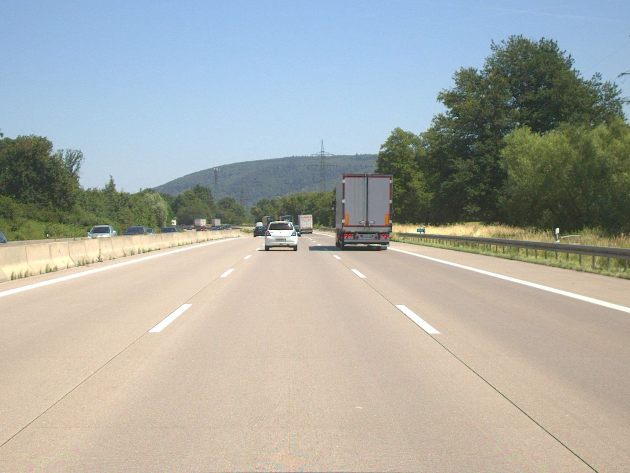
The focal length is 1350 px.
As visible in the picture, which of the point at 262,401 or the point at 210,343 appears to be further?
the point at 210,343

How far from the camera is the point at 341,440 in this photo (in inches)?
362

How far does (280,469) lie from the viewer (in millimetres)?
8203

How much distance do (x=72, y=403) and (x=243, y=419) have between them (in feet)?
5.44

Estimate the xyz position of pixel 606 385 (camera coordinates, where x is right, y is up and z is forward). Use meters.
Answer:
(2.69, -1.36, 12.49)

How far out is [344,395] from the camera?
11.7 m

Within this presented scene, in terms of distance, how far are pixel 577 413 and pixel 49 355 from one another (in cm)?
657

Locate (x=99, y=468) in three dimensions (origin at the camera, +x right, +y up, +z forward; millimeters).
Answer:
(-1309, -1397, 8194)

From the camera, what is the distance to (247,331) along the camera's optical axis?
18.0m

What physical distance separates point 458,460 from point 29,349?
26.2 feet

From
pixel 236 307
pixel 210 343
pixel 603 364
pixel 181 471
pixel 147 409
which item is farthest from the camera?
pixel 236 307

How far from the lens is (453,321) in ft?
65.7

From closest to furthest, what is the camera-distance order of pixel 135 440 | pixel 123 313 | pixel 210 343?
pixel 135 440 → pixel 210 343 → pixel 123 313

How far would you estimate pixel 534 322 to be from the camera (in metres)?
19.9

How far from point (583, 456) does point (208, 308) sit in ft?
47.3

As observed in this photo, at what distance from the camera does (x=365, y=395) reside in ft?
38.2

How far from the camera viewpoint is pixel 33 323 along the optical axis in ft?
62.4

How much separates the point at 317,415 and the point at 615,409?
2478 mm

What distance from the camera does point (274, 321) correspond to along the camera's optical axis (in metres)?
19.8

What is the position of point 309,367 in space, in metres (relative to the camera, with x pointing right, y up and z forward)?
(-0.05, -1.33, 13.78)

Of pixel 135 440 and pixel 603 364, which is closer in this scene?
pixel 135 440

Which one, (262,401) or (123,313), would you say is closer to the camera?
(262,401)

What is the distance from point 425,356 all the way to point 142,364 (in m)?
3.13
